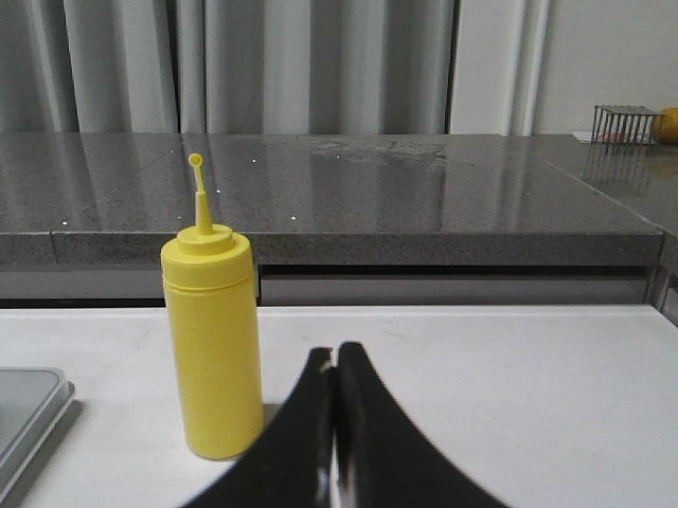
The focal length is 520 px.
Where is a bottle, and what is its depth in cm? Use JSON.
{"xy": [208, 267], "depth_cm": 33.9}
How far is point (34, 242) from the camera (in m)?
0.584
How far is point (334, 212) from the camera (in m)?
0.646
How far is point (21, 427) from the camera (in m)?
0.380
